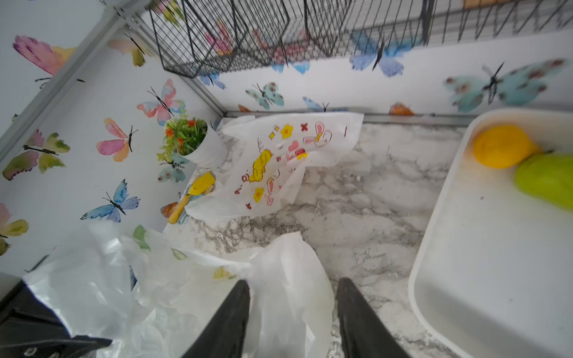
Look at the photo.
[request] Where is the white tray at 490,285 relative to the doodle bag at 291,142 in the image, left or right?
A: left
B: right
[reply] B: right
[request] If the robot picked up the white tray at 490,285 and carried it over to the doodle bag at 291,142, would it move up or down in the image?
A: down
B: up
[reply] B: up
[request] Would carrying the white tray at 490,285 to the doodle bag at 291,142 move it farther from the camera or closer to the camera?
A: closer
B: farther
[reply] B: farther
